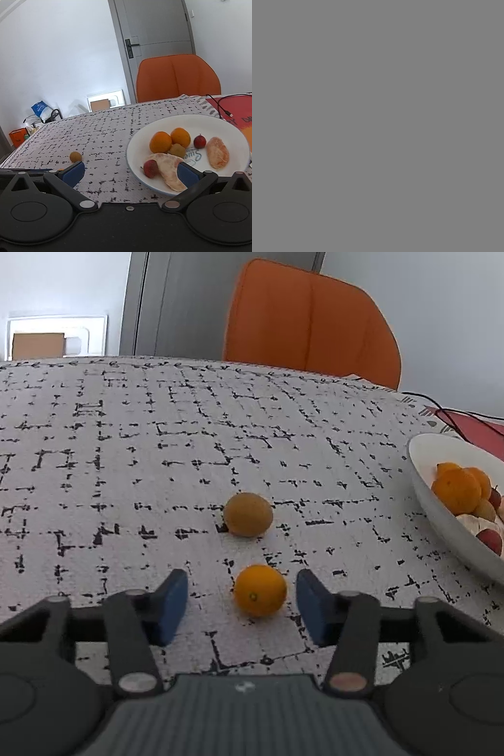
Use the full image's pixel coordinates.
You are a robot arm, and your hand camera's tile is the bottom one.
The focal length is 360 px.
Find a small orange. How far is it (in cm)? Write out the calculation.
Position in the image: (260, 589)
Edges: (233, 591), (287, 591)
Span in the image = 287 - 233 = 54 px
Physical span ~ 2.5 cm
Distance = focal length * physical span / span in the image = 360 * 2.5 / 54 = 16.7 cm
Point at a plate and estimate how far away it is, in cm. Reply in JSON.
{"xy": [440, 508], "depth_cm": 21.6}
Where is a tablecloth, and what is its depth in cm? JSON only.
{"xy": [54, 469], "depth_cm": 21.1}
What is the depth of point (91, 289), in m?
1.276
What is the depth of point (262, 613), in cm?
15.9
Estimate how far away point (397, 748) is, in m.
0.041
